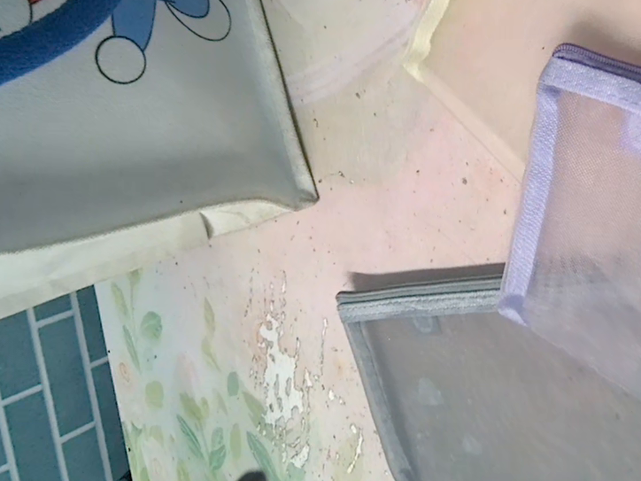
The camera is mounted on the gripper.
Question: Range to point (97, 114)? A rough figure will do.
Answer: 32 cm

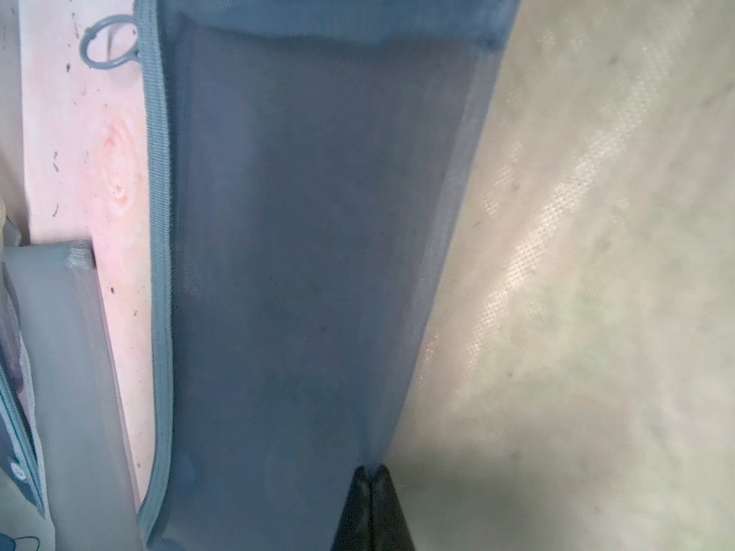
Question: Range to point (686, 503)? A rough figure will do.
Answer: 6 cm

